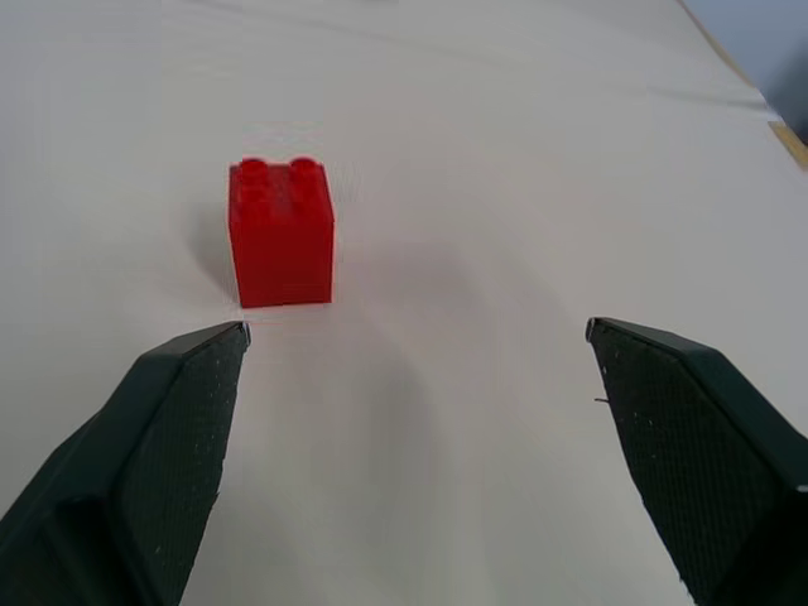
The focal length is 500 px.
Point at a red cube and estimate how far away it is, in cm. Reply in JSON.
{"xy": [282, 213], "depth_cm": 13.8}
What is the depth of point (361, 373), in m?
0.152
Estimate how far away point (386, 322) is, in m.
0.165
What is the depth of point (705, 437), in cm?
6.6
